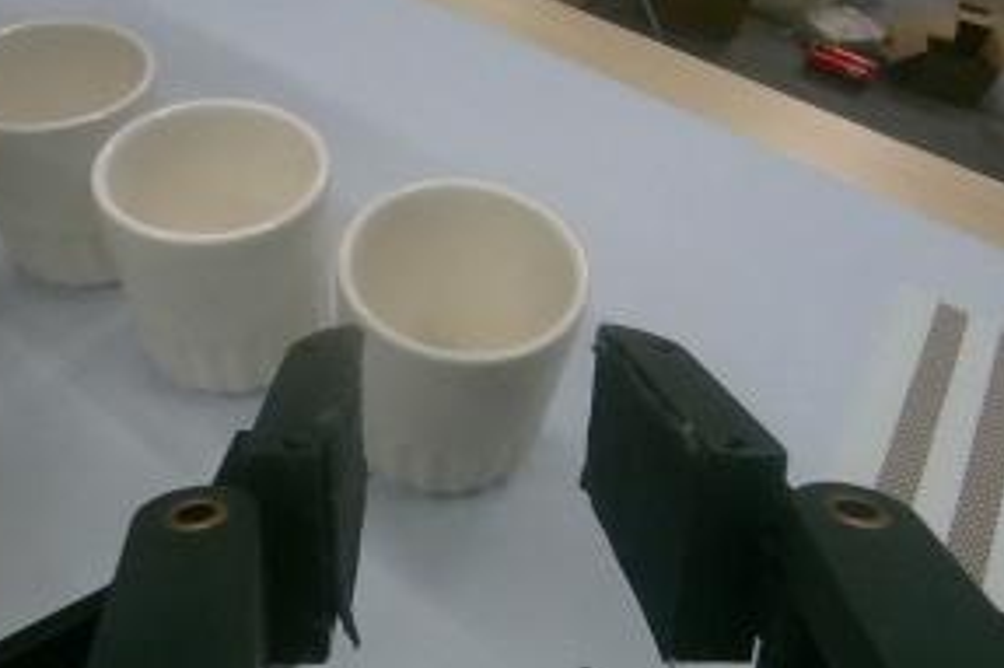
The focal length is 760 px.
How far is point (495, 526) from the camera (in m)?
0.216
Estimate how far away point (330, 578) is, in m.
0.076
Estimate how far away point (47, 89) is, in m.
0.252
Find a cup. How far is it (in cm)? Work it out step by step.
Pixel: (463, 271)
Opposite edges: (463, 180), (463, 491)
Size in pixels = 491 − 180 = 311 px
Physical size ≈ 8.6 cm
Distance from the camera = focal length × physical size / size in pixels = 760 × 8.6 / 311 = 21.0 cm
